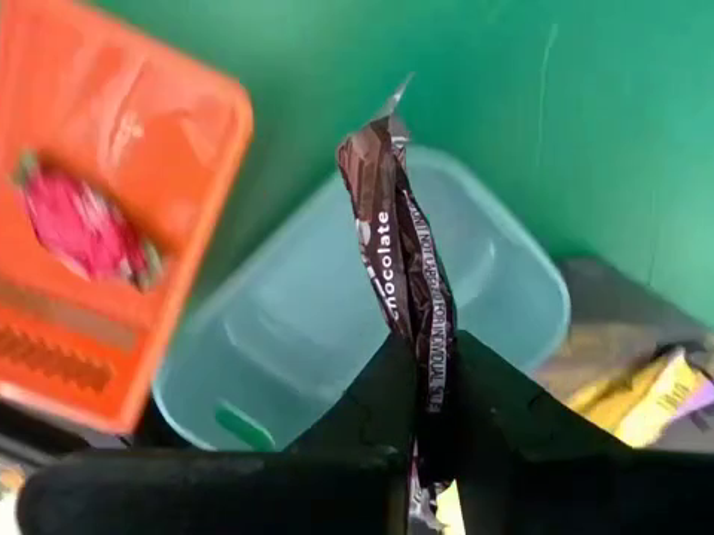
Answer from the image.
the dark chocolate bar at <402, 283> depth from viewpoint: 0.09m
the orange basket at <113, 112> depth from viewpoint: 0.20m
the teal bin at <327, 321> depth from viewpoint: 0.25m
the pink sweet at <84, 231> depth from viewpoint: 0.20m
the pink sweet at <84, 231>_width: 0.03m
